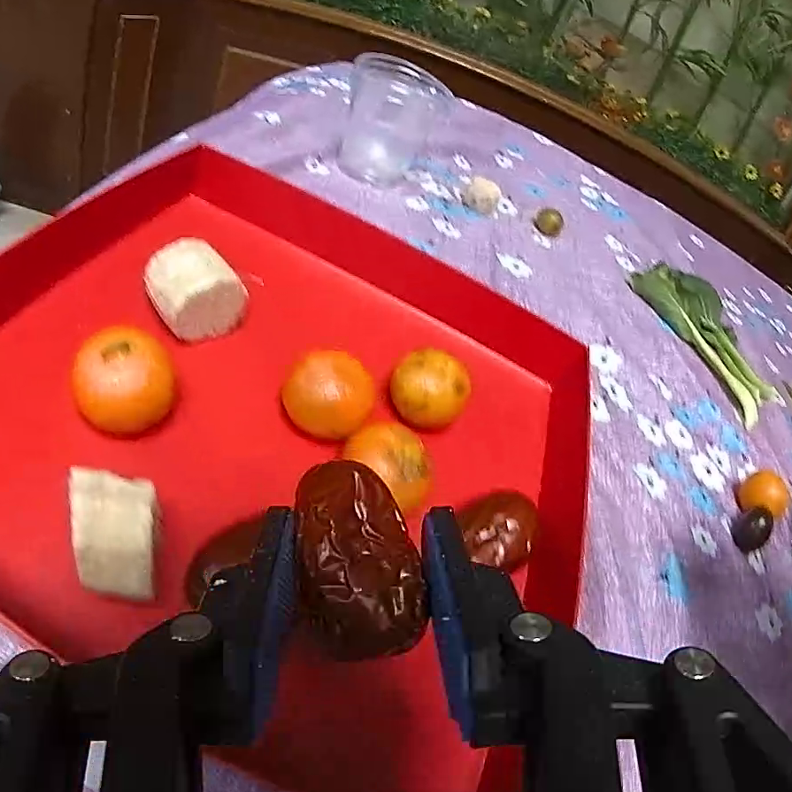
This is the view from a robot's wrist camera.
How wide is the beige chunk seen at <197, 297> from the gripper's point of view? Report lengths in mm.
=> 32 mm.
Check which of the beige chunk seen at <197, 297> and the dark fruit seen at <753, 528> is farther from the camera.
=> The dark fruit.
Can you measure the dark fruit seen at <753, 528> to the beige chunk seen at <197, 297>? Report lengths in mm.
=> 303 mm.
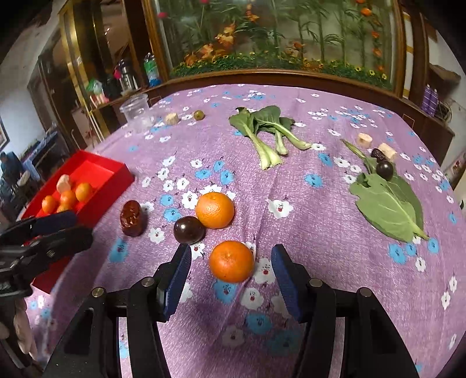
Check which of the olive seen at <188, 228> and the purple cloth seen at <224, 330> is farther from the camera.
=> The olive.
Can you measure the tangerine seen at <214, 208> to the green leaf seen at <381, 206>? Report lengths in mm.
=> 183 mm.
